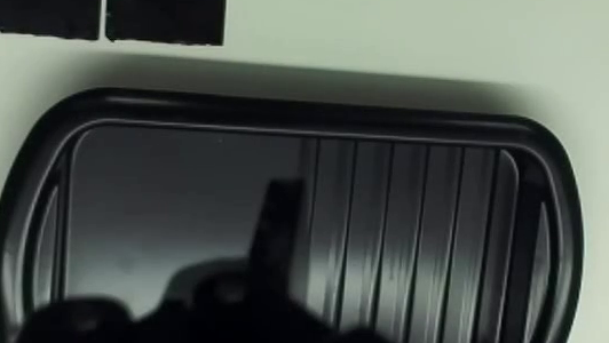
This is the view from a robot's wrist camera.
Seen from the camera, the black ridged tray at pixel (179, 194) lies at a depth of 38.7 centimeters.
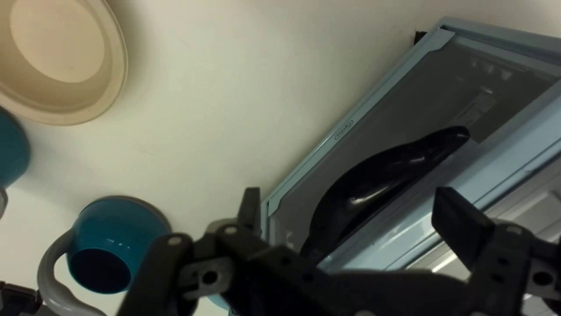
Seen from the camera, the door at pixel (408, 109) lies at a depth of 36.0 centimeters.
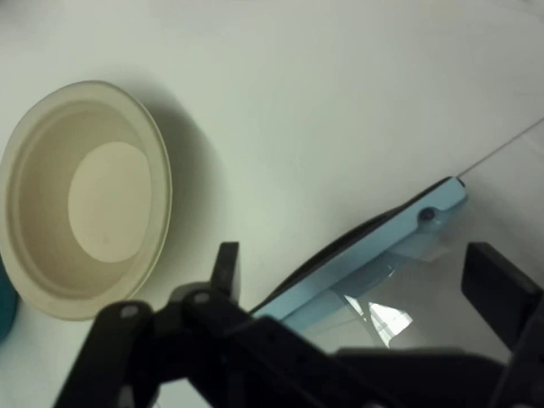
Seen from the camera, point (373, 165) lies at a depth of 23.2 centimeters.
